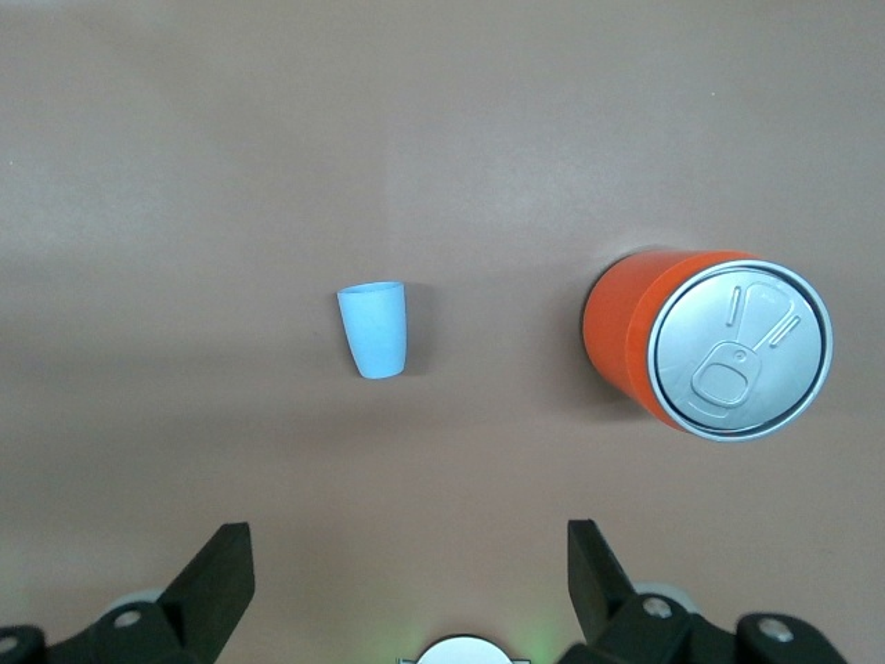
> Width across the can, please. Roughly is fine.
169mm
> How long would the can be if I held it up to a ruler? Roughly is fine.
243mm
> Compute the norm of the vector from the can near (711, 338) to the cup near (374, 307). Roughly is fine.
345mm
